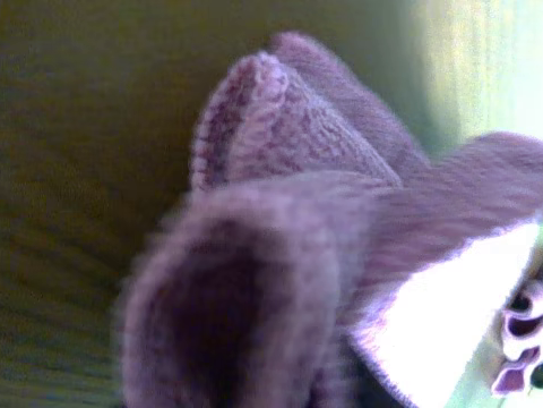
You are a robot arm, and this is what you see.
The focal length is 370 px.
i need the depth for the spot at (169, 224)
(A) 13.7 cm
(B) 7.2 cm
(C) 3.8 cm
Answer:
B
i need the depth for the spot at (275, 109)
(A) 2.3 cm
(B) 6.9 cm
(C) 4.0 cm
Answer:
B
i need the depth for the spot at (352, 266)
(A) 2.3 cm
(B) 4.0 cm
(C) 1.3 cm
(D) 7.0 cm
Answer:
D
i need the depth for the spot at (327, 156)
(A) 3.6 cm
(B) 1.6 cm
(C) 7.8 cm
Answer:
C
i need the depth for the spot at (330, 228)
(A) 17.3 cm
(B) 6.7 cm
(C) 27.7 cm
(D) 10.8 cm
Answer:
B
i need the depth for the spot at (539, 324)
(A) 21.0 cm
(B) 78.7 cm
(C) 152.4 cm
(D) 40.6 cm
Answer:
D
